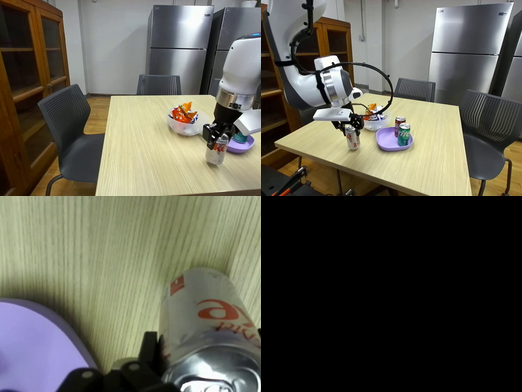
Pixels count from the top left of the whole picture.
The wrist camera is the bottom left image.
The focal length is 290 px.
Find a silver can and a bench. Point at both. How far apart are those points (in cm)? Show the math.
Silver can: pixel (214, 333), depth ≈ 13.3 cm
Bench: pixel (87, 234), depth ≈ 22.9 cm
Difference in the image plane ≈ 10.8 cm
Depth difference = 22.9 - 13.3 = 9.6 cm
Total distance = √(difference in the image plane² + depth difference²) = √(10.8² + 9.6²) = 14.4 cm
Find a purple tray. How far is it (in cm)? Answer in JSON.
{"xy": [28, 333], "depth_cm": 28.1}
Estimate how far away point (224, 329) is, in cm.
13.5
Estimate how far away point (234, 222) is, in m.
0.213
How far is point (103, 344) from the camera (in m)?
0.281
